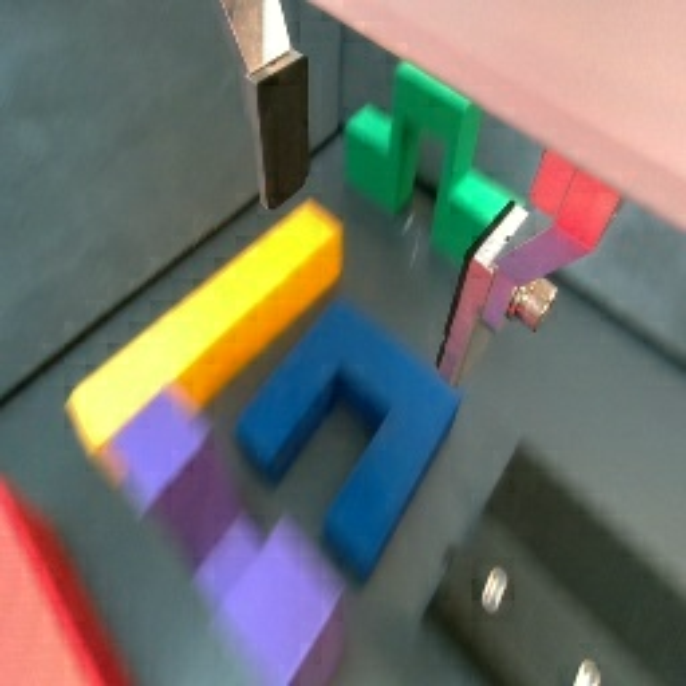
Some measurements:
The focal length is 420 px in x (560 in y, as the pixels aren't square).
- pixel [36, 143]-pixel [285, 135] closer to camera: pixel [285, 135]
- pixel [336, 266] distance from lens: 338mm
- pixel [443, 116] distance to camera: 300mm
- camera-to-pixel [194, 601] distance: 232mm
